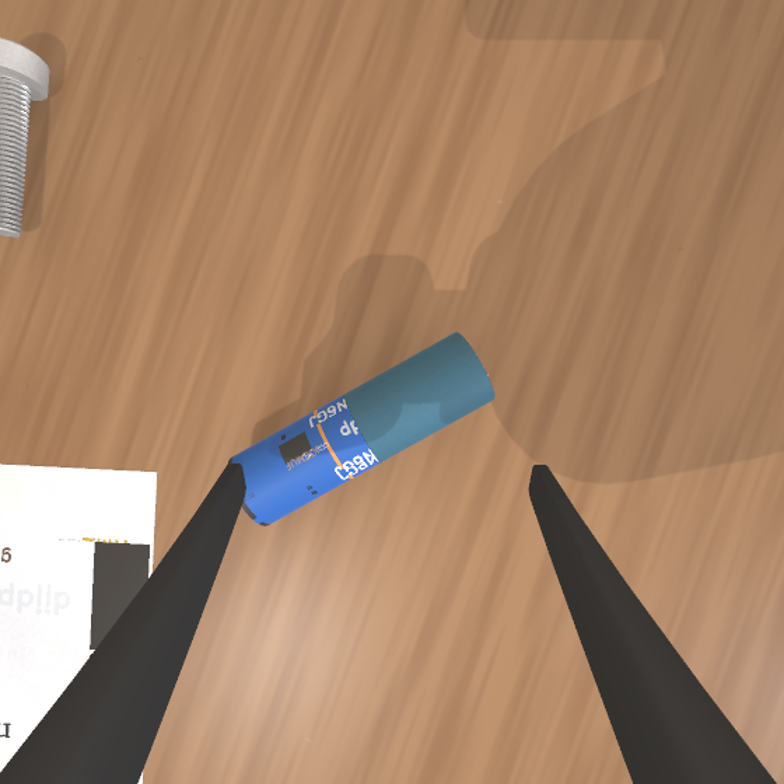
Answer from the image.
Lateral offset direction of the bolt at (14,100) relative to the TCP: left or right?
left
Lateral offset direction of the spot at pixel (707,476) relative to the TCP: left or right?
right
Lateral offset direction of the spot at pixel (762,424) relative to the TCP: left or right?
right
